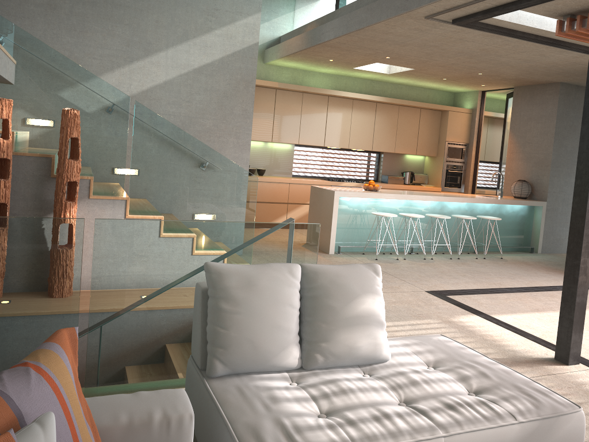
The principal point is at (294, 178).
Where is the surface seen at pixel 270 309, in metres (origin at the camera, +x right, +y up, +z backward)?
(-0.11, -0.60, -2.34)

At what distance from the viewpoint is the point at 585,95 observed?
12.4 feet

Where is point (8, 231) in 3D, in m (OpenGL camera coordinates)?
(-1.43, -0.27, -2.54)

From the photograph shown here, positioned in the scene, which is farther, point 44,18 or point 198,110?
point 198,110

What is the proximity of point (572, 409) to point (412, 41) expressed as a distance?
518 centimetres

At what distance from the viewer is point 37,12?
5.52 metres

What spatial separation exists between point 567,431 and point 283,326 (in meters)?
1.31

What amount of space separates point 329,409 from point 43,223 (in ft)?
5.50

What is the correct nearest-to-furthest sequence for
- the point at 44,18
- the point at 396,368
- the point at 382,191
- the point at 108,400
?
the point at 108,400 < the point at 396,368 < the point at 44,18 < the point at 382,191

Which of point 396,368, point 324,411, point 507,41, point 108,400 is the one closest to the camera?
point 108,400

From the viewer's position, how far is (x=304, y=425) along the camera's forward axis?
1.90 m

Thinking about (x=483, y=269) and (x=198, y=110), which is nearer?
(x=198, y=110)

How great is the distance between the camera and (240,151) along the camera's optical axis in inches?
258

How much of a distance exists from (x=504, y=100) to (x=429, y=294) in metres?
7.62

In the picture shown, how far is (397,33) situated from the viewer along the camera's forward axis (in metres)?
6.23

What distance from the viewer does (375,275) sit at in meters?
2.65

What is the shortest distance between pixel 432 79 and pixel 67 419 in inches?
358

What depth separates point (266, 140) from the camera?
9.07 meters

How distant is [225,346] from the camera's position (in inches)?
88.5

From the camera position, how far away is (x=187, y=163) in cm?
497

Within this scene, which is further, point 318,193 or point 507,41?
point 318,193

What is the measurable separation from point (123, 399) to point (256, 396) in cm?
62

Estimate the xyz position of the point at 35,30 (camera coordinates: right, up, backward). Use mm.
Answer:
(-2820, 1605, -5533)
